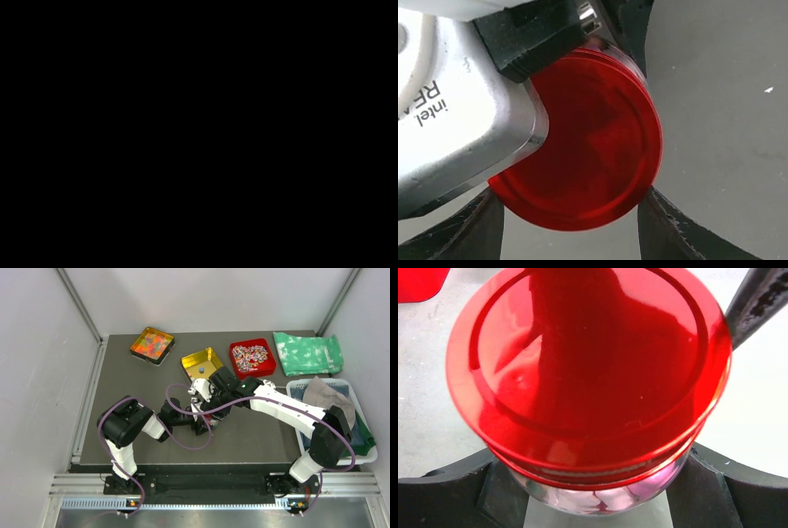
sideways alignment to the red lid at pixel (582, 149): Right by 0.4 cm
